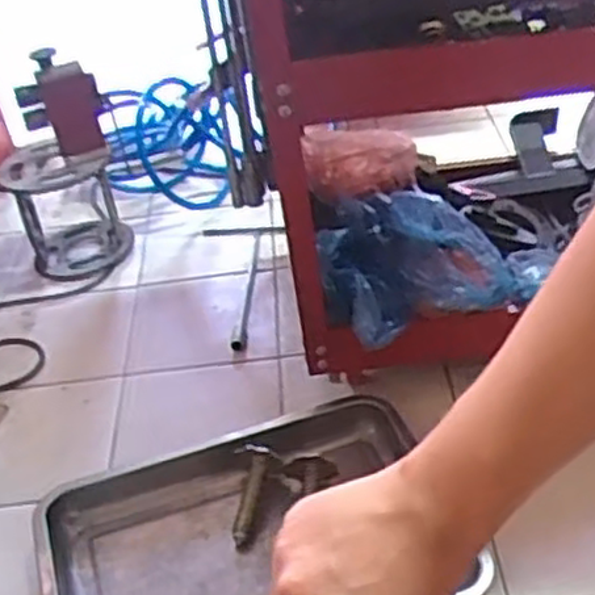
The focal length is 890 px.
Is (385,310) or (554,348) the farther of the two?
(385,310)

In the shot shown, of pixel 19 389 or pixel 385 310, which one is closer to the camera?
pixel 385 310

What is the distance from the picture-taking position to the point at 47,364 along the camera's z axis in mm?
1090

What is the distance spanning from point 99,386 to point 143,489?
0.199 metres

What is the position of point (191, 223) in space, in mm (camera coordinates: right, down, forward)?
(-153, -105, 1291)

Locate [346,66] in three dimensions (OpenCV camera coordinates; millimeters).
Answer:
(41, -193, 756)

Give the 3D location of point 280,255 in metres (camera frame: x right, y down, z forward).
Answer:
(-0.024, -0.058, 1.250)

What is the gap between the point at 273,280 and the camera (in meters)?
1.194

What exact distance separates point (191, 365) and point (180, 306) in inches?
4.89

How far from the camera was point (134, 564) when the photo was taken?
84.4cm

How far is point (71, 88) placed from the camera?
1.122 metres

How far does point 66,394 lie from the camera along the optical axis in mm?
1037

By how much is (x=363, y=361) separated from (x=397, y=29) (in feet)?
1.106

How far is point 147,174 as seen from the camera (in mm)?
1302

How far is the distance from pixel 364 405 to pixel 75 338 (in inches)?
15.69

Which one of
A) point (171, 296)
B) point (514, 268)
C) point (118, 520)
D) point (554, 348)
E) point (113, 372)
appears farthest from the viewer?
point (171, 296)

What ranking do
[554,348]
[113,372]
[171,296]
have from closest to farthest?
[554,348] < [113,372] < [171,296]

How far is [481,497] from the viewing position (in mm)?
364

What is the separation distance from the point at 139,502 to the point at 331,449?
21.1cm

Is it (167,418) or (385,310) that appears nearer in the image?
(385,310)

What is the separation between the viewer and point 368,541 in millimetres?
377

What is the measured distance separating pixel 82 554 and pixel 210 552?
0.408 ft

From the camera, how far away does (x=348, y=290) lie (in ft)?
2.993
